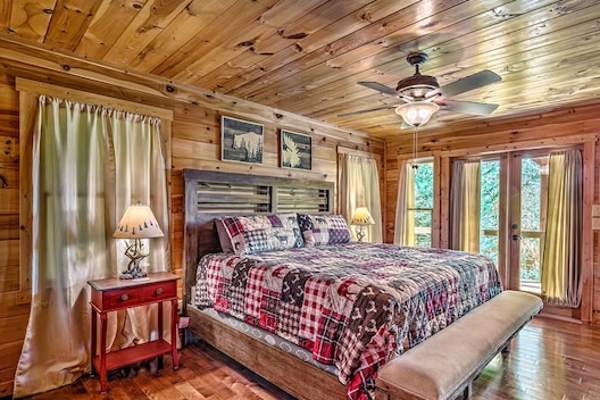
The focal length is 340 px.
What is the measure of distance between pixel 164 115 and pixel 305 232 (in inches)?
69.5

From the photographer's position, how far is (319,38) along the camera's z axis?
2.31m

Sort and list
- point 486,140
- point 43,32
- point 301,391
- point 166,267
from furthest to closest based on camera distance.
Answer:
point 486,140 → point 166,267 → point 43,32 → point 301,391

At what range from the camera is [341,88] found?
3.25 meters

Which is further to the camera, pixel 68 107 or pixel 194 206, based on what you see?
pixel 194 206

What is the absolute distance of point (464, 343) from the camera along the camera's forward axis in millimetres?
1751

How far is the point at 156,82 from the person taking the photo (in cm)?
311

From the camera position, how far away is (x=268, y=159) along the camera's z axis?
3931 millimetres

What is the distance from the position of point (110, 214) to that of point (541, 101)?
431 centimetres

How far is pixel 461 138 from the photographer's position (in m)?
4.47

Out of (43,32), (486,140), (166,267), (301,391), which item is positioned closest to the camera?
(301,391)

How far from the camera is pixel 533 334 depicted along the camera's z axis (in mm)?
3180

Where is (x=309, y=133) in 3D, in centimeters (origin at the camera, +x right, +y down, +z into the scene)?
(14, -85, 436)

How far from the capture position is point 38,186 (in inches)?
96.5

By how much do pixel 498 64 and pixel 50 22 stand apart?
3.17 metres

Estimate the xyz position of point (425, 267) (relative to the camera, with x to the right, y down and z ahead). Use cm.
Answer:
(89, 48, 230)

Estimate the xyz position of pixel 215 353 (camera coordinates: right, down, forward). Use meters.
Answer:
(-0.72, 1.34, 2.91)

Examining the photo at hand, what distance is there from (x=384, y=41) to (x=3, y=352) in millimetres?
3321

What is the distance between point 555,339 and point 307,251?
255 cm

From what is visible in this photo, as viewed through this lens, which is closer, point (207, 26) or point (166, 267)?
point (207, 26)

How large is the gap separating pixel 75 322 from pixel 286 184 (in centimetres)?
233

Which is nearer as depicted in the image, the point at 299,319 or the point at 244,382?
the point at 299,319

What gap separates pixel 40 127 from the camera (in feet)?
8.12
